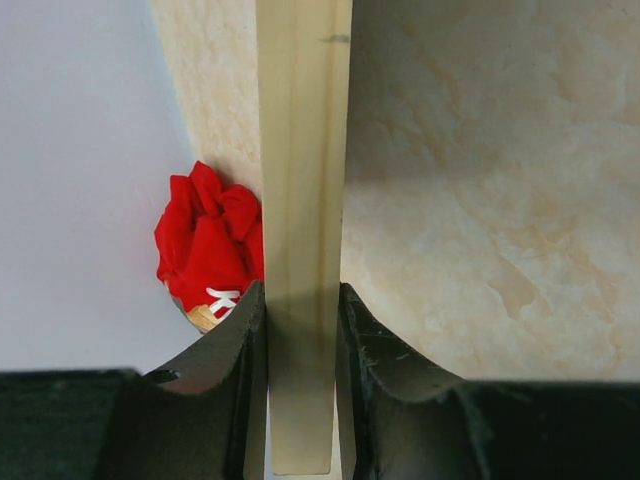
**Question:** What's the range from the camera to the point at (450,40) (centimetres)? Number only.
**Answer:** 27.5

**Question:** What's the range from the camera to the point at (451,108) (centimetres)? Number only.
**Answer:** 28.7

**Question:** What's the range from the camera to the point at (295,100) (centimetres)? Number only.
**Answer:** 9.7

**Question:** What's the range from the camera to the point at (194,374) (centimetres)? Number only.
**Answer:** 7.5

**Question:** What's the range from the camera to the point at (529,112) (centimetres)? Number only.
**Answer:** 24.8

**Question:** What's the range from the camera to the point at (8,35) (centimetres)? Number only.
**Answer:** 57.5

